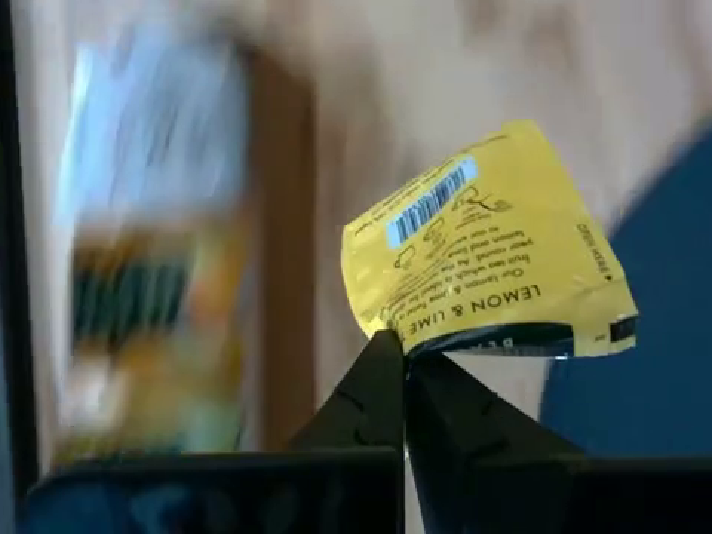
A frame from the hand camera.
Q: Along the viewing direction, how far away is pixel column 513, row 338, in m? Leave out the unit.
A: 0.088
Q: Range to pixel column 515, row 85, in m? Leave out the unit.
A: 0.213
Q: How far does the camera sit from pixel column 574, row 365, in m? Leave out the unit.
A: 0.190
